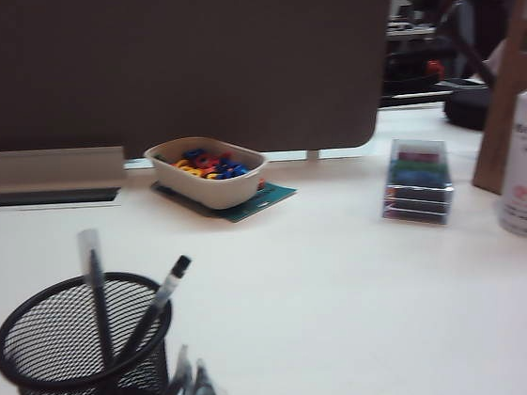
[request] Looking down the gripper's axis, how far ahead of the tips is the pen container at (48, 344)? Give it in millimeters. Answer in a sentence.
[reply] It's 108 millimeters.
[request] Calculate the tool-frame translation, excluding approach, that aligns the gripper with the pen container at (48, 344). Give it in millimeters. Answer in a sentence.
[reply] The in-plane displacement from the gripper axis to the pen container at (48, 344) amounts to 101 millimeters left and 118 millimeters down.
